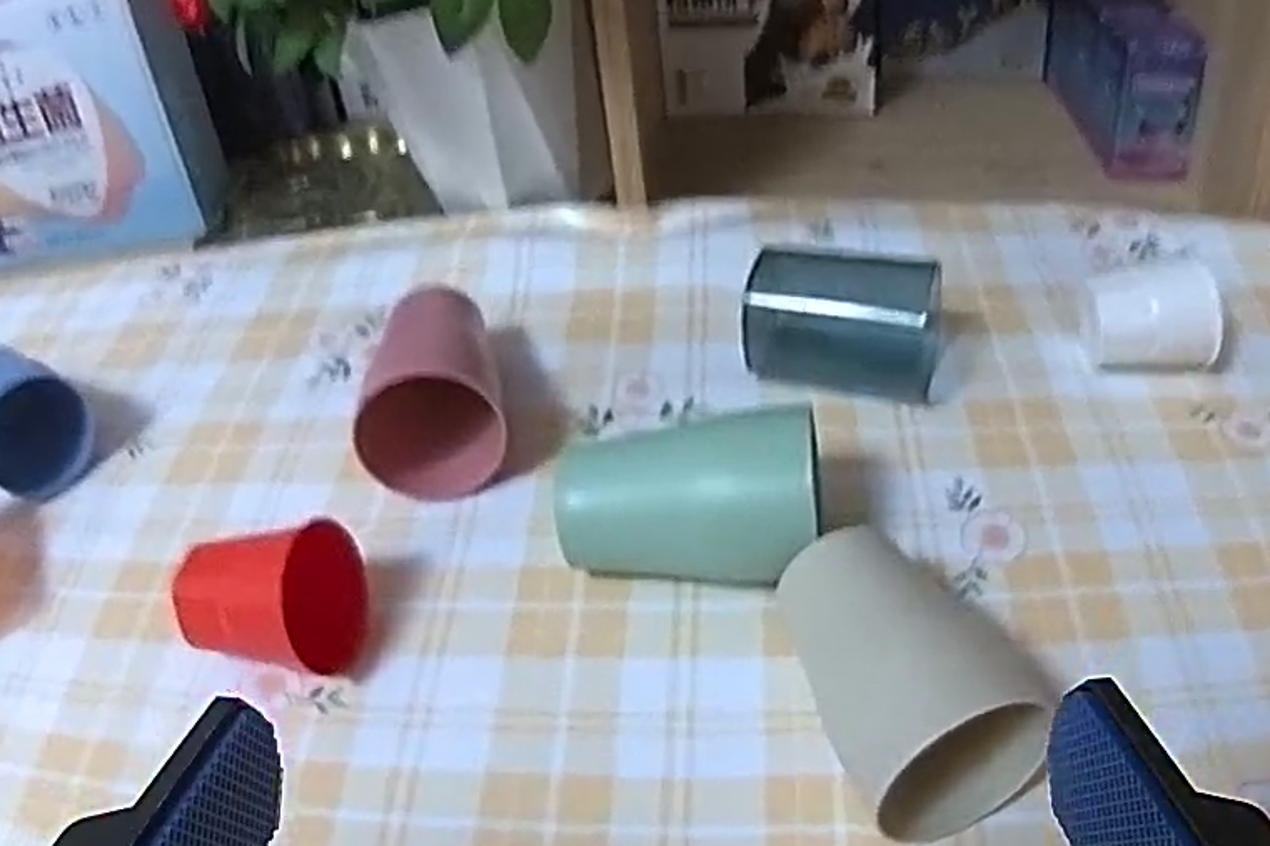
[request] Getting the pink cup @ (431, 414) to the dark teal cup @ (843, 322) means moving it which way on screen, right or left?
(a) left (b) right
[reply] b
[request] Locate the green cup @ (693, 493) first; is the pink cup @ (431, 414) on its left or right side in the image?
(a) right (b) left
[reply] b
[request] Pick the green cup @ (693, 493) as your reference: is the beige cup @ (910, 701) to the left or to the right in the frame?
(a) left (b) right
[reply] b
